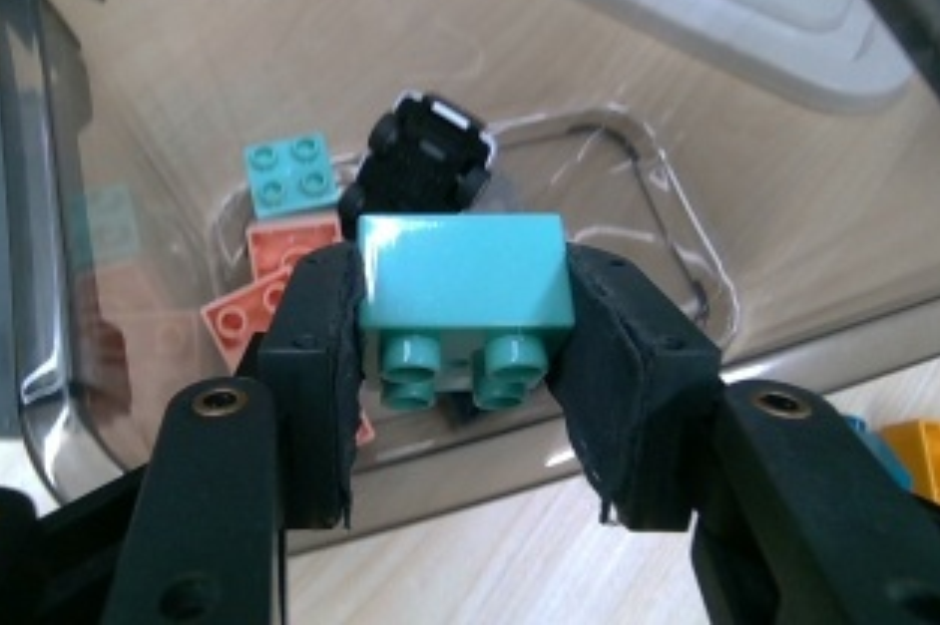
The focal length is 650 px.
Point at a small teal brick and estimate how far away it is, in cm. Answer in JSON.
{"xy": [285, 162], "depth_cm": 24.8}
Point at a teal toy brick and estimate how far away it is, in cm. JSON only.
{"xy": [468, 318], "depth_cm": 9.5}
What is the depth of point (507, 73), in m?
0.300
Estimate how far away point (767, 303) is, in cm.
26.3
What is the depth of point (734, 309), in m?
0.261
